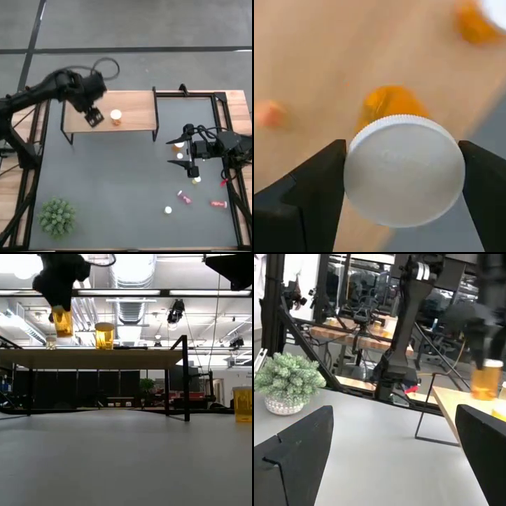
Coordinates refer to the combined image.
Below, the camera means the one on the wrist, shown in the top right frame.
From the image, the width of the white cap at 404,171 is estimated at 4.2 cm.
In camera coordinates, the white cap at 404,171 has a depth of 9.4 cm.
